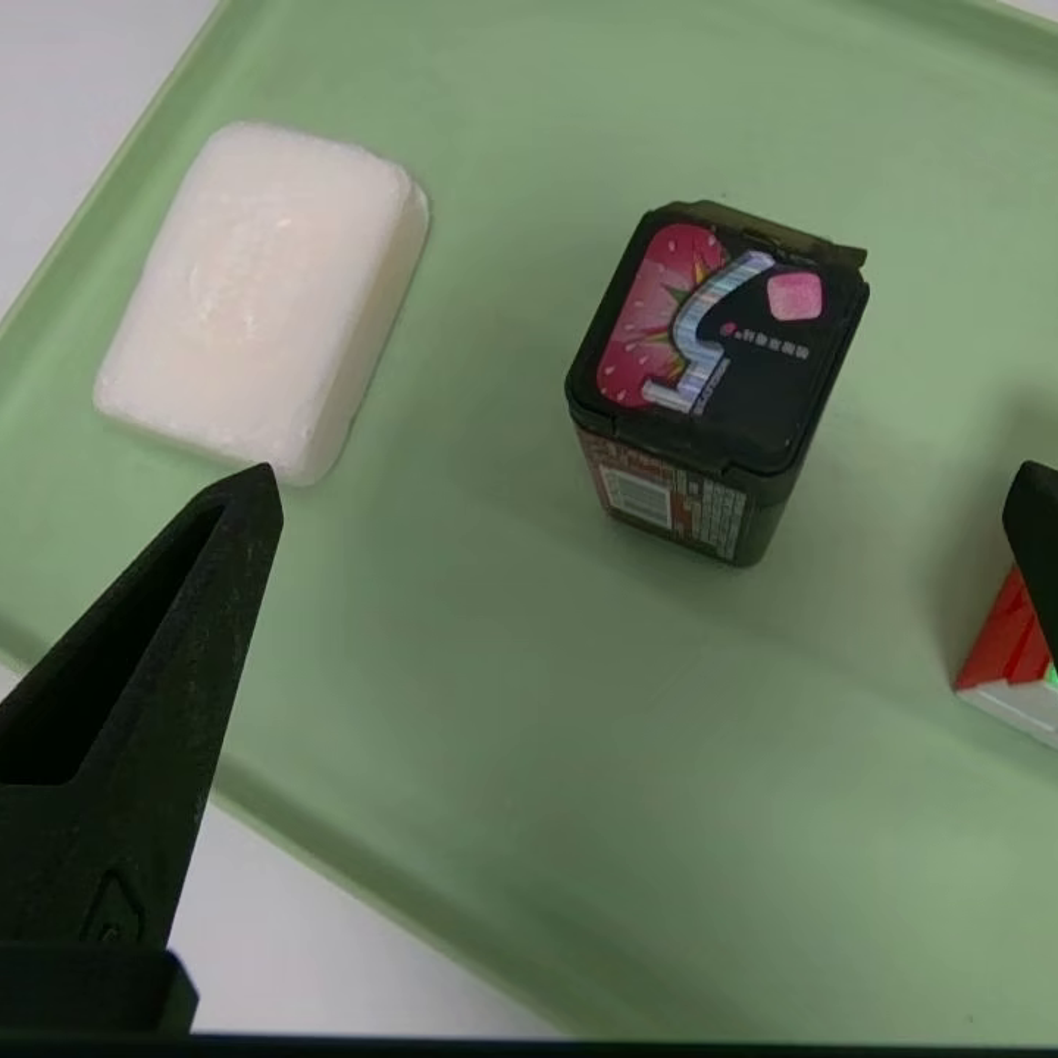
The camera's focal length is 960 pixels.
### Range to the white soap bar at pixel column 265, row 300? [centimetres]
~23.2 cm

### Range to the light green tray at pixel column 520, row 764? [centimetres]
~22.7 cm

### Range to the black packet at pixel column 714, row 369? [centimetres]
~15.8 cm

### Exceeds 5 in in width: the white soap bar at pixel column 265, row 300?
no

